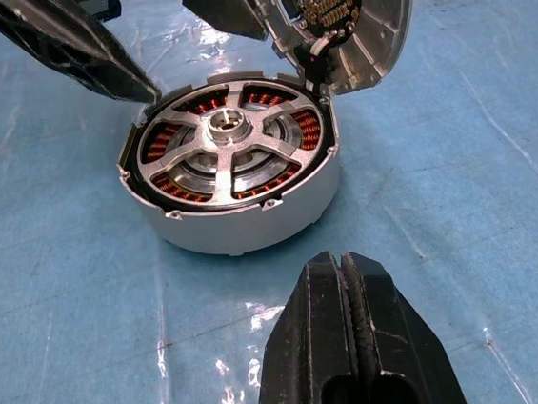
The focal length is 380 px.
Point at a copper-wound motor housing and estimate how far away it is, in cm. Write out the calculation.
Pixel: (229, 164)
Opposite edges: (133, 197), (336, 129)
Apparent size = √((336 - 133)² + (197 - 129)²) = 214 px
Actual size ≈ 8.8 cm
Distance from the camera = focal length · actual size / apparent size = 380 · 8.8 / 214 = 15.6 cm
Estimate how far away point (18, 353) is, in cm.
15.1
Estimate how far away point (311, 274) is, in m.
0.080
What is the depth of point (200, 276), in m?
0.166
